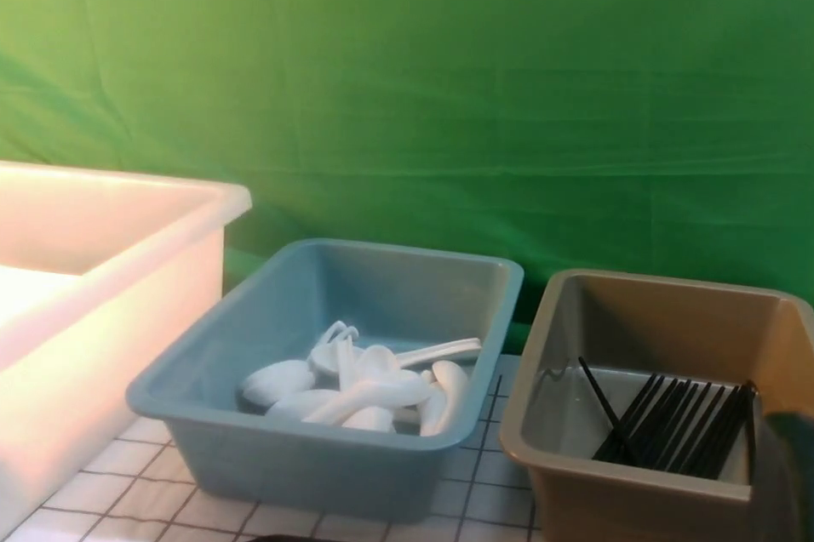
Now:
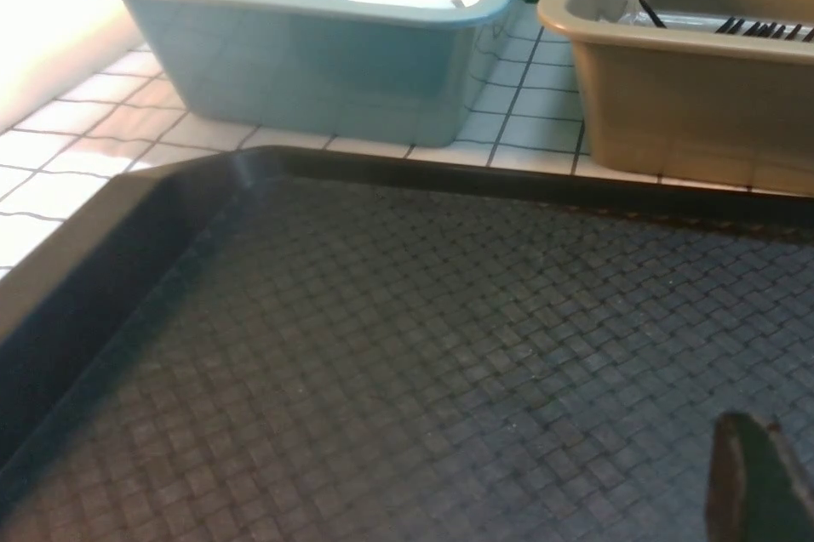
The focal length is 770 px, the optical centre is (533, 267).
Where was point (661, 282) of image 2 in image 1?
out of view
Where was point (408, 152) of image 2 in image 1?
[385, 533]
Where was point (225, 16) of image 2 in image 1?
[246, 435]
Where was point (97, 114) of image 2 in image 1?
[118, 489]
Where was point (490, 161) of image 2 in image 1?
out of view
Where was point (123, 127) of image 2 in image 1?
[141, 504]
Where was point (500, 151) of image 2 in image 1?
[465, 526]
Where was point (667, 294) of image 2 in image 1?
out of view
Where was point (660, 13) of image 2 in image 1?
[594, 368]
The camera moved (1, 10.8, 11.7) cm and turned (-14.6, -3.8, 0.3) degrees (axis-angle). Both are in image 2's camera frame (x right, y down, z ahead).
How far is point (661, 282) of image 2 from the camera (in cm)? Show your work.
In image 1: out of view, so can't triangulate
Depth ≈ 35.9 cm
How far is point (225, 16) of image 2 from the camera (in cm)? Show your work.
In image 1: (246, 435)
Lens distortion: small
With the camera's turn undone = (246, 435) rotated by (14.6, 3.8, -0.3) degrees = (309, 236)
Shift in y = 236 − 16 = 220 px
Pixels from centre = 236 − 267 = -31 px
Depth = (focal length × move down − pixels from centre × move ahead) / shift = (770 × 10.8 − (-31) × 11.7) / 220 = (8316 − (-362.7)) / 220 = 8678.7 / 220 = 39.4 cm
